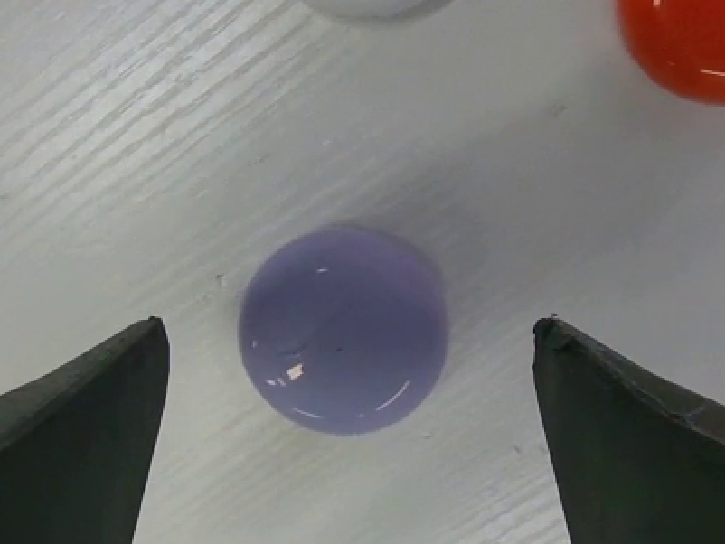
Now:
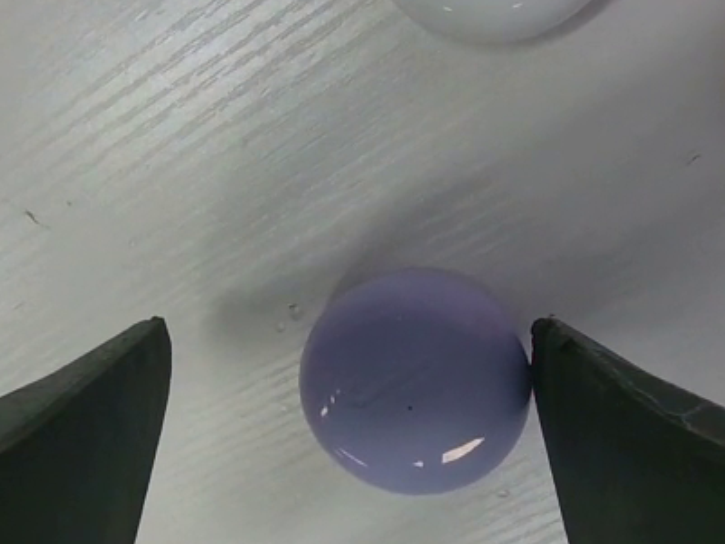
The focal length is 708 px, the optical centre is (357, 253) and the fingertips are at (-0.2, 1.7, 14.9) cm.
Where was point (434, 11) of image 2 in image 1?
out of view
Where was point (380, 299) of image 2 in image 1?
[302, 255]
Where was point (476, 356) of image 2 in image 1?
[395, 301]
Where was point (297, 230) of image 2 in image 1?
[217, 204]
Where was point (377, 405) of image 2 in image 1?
[309, 350]
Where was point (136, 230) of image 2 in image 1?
[68, 218]
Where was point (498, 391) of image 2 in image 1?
[419, 333]
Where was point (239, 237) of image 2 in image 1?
[165, 216]
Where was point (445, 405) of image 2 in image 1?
[372, 348]
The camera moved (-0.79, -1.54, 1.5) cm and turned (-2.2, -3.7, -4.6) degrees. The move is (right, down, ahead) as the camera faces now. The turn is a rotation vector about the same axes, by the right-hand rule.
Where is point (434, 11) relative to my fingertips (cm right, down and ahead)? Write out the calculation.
Match in image 1: out of view, so can't triangulate
Depth by eye ≈ 13.0 cm
Right of the camera = (x − centre x) × depth / focal length = (434 − 357) × 13.0 / 708 = 1.4 cm
Down from the camera = (y − centre y) × depth / focal length = (11 − 253) × 13.0 / 708 = -4.4 cm
Offset = (right, down, depth) − fingertips = (1.4, -4.4, 13.0) − (-0.2, 1.7, 14.9) = (1.6, -6.1, -1.9) cm
Between the fingers? no
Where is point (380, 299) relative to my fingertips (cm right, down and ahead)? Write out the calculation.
Match in image 1: (302, 255)
Lens distortion: small
Without the rotation = (302, 255) rotated by (2.2, 3.7, 4.6) degrees = (349, 225)
Parallax in y = 225 − 299 = -74 px
Pixels from centre = 225 − 253 = -28 px
Depth = (focal length × move down − pixels from centre × move ahead) / parallax = (708 × (-1.54) − (-28) × 1.5) / (-74) = (-1090.32 − (-42)) / (-74) = -1048.32 / (-74) = 14.2 cm
Right of the camera = (x − centre x) × depth / focal length = (380 − 357) × 14.2 / 708 = 0.5 cm
Down from the camera = (y − centre y) × depth / focal length = (299 − 253) × 14.2 / 708 = 0.9 cm
Offset = (right, down, depth) − fingertips = (0.5, 0.9, 14.2) − (-0.2, 1.7, 14.9) = (0.7, -0.8, -0.7) cm
Between the fingers? maybe
